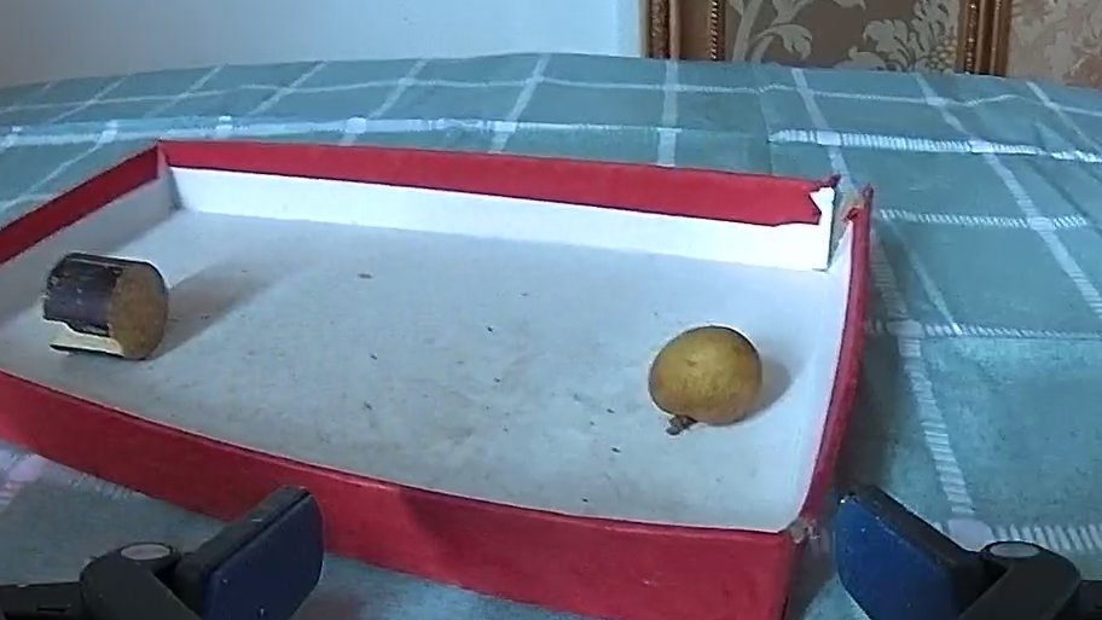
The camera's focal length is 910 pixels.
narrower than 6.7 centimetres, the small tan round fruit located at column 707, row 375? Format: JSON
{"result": true}
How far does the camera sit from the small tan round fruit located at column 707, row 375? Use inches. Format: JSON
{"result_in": 9.2}
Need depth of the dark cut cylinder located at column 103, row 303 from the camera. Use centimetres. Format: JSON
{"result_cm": 26.1}
